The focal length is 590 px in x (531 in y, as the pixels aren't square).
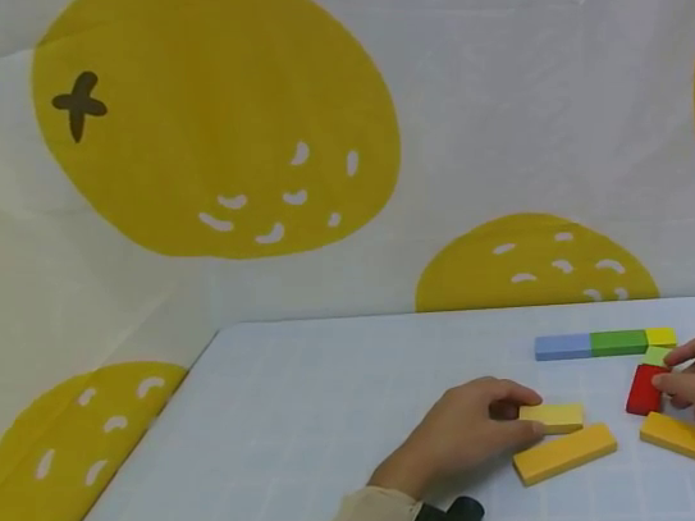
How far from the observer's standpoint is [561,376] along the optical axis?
571 millimetres

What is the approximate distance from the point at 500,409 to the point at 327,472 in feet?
0.575

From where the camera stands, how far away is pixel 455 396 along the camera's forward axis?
0.507 meters

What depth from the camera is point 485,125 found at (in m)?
0.590

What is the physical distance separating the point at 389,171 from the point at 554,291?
25.2cm

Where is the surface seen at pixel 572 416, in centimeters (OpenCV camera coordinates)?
(20.4, 16.3, 51.6)

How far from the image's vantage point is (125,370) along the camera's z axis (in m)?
0.673

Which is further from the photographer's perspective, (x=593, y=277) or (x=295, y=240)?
(x=295, y=240)

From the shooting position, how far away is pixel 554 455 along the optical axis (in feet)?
1.599

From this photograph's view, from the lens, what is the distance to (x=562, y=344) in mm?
604

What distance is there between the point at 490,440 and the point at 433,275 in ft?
0.945

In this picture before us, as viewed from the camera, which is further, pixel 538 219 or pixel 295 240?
pixel 295 240

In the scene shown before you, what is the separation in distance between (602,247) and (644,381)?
7.51 inches

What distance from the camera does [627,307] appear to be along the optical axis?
0.640m

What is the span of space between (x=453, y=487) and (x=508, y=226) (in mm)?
330

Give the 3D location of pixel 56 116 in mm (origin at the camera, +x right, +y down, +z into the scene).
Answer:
(-233, -132, 608)

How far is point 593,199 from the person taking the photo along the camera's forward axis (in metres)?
0.605

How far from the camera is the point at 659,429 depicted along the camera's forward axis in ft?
1.544

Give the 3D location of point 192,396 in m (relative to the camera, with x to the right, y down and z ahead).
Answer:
(-0.159, 0.165, 0.711)

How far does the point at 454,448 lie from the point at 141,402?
0.359 m
